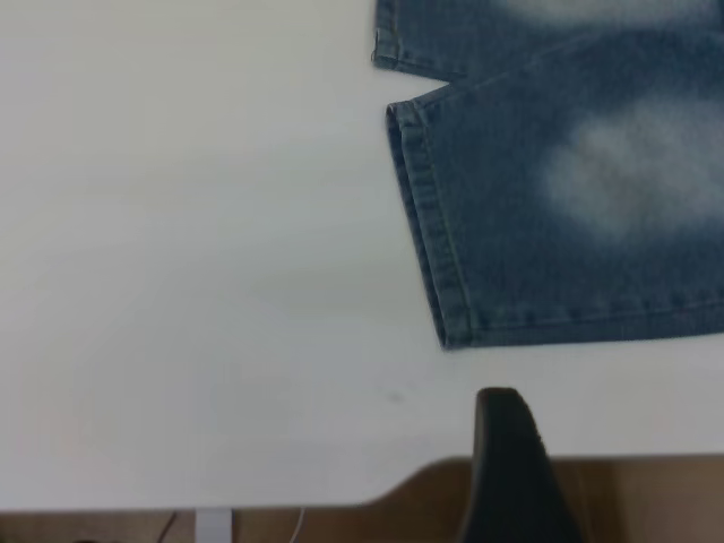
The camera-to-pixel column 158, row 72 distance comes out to 19.6in.
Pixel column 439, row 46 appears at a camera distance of 19.1in.
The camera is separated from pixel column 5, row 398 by 16.3in.
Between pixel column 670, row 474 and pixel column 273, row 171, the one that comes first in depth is pixel column 670, row 474.
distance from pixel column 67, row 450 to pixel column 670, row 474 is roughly 13.2in
